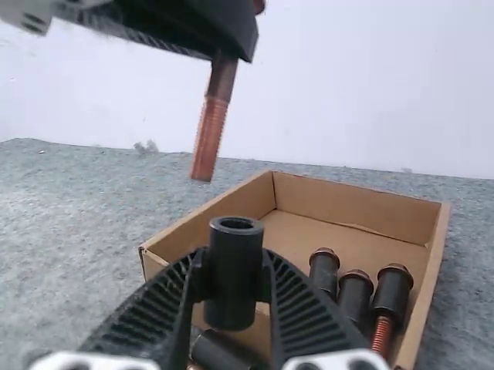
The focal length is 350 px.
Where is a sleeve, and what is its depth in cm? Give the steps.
Position in the image: (234, 258)
Edges: (230, 330), (237, 217)
Apparent size = √((237 − 230)² + (330 − 217)²) = 113 px
True size ≈ 3.8 cm
Depth = focal length × true size / apparent size = 350 × 3.8 / 113 = 11.8 cm
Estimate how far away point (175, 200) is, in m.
0.370
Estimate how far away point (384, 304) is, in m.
0.191
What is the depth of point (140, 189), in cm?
40.1
